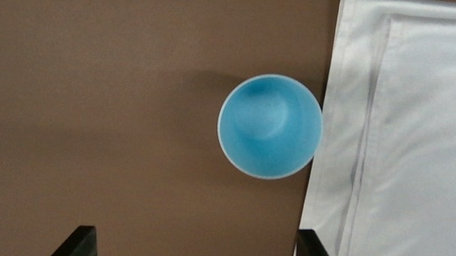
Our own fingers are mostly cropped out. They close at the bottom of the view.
What would it take, sideways and vertically, for the arm to point at the cup at column 268, row 126?
(a) right by 5.9cm, down by 3.7cm (b) right by 5.9cm, up by 3.7cm (c) left by 5.9cm, down by 3.7cm (d) left by 5.9cm, up by 3.7cm
b

How far from the camera would you say the cup at column 268, row 126 is?
(a) 16.8cm (b) 32.9cm
b

